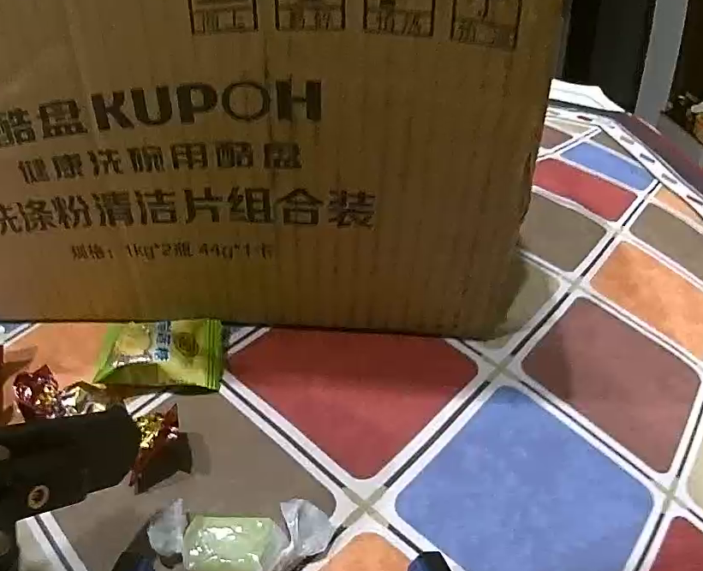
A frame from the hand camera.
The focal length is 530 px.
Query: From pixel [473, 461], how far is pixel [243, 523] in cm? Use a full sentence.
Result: Pixel [243, 523] lies at a distance from pixel [473, 461] of about 7.4 centimetres.
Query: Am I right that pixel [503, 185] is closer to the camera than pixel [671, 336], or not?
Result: Yes
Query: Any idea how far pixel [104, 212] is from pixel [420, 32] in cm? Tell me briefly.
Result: Pixel [104, 212] and pixel [420, 32] are 11.1 centimetres apart.
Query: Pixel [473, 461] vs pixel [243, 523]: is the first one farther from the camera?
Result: Yes
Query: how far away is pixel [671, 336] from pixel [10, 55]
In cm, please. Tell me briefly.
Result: Going straight from pixel [10, 55] to pixel [671, 336] covers 27.4 centimetres.
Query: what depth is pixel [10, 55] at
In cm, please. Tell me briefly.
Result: The range from the camera to pixel [10, 55] is 12.2 centimetres.
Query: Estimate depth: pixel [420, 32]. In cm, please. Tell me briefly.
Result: The photo places pixel [420, 32] at a depth of 12.5 centimetres.
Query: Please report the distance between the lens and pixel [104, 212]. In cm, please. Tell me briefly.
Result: In camera coordinates, pixel [104, 212] has a depth of 16.0 centimetres.
